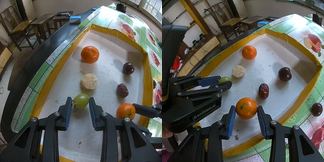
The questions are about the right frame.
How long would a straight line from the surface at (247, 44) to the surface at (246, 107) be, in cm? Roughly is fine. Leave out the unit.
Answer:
17
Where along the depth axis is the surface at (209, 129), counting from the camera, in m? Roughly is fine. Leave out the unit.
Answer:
0.06
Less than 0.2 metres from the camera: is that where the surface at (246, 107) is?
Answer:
yes
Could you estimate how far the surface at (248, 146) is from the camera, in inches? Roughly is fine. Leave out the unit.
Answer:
3
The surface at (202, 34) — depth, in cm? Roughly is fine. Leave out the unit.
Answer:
133
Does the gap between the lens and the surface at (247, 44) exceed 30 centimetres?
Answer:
no
